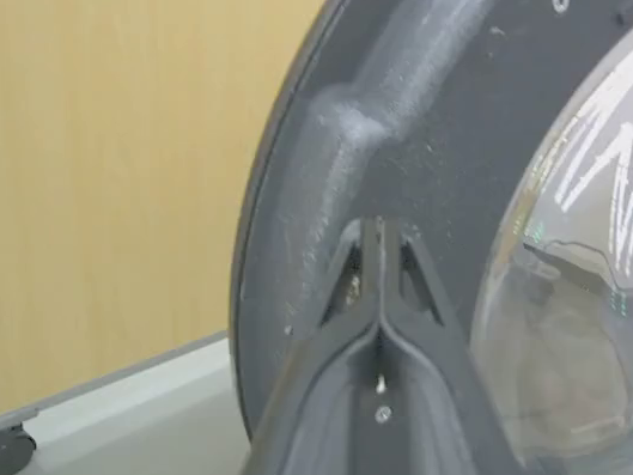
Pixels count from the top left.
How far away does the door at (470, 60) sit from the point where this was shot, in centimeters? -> The distance between the lens and the door at (470, 60) is 18.3 centimeters.
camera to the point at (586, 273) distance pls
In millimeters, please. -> In this image, the depth of the point at (586, 273) is roughly 204 millimeters.
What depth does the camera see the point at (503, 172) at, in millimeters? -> The camera sees the point at (503, 172) at a depth of 204 millimeters.
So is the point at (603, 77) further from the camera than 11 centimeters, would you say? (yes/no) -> yes
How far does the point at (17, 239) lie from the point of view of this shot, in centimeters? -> Measured from the camera, the point at (17, 239) is 68.3 centimeters away.
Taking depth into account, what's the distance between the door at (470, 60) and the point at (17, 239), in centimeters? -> A straight line from the door at (470, 60) to the point at (17, 239) would be 62.7 centimeters long.
